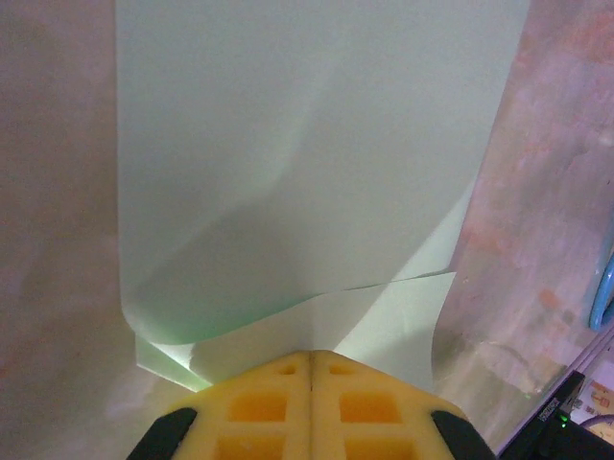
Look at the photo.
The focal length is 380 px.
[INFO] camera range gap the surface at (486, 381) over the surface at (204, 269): 0.138 m
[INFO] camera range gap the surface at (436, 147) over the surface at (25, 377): 0.047 m
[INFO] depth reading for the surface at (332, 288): 0.091 m
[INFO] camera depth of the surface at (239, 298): 0.073 m
